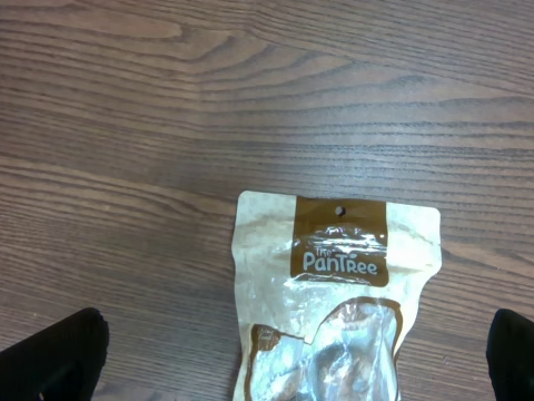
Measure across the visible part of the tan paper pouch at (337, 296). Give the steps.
True span ≈ 13.9 cm
Edge pixels: (236, 296), (418, 296)
Apparent span = 418 - 236 = 182 px
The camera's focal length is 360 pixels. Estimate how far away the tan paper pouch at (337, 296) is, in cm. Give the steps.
Distance = focal length · true span / apparent span = 360 · 13.9 / 182 = 27.5 cm
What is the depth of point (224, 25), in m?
0.268
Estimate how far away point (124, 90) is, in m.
0.269
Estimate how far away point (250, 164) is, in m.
0.275
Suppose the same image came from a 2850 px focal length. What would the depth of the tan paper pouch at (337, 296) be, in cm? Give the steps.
Distance = focal length · true span / apparent span = 2850 · 13.9 / 182 = 217.7 cm
